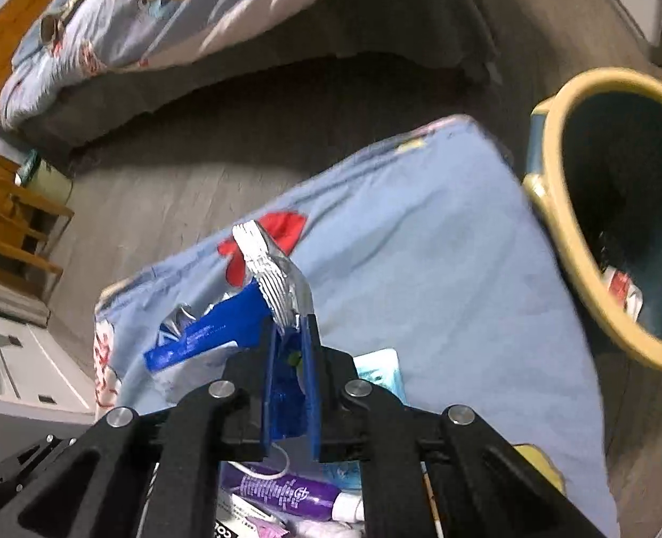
point (x=307, y=2) depth from viewpoint: 28 cm
lens-to-point (x=475, y=269) distance: 22 cm
farther item, point (x=247, y=487) vs point (x=42, y=221): point (x=42, y=221)
camera-to-point (x=322, y=214) distance: 28 cm
point (x=411, y=140)-point (x=217, y=10) closer to camera: point (x=411, y=140)
